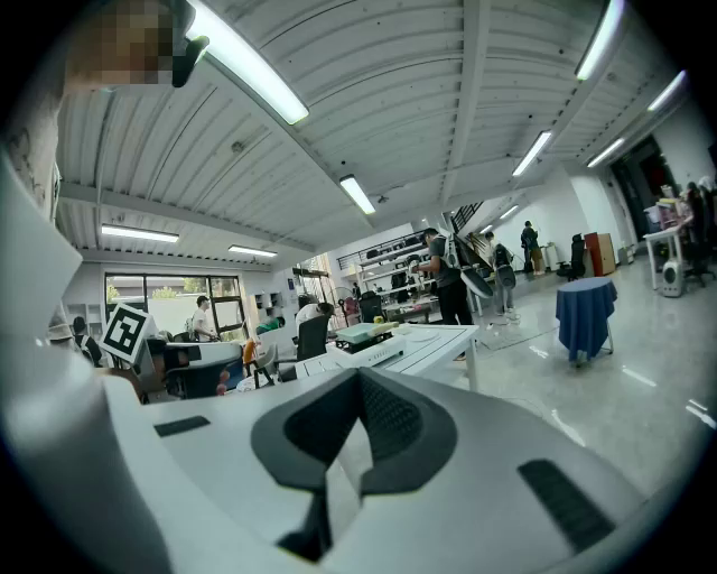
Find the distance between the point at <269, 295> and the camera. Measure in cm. 483.2 cm
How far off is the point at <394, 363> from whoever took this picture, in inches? 23.9 in
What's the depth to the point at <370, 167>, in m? 2.286 m
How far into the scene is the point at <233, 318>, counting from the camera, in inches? 173.1 in
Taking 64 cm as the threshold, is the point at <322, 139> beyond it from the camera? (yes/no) yes
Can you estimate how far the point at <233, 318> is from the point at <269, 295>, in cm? 133.2 cm
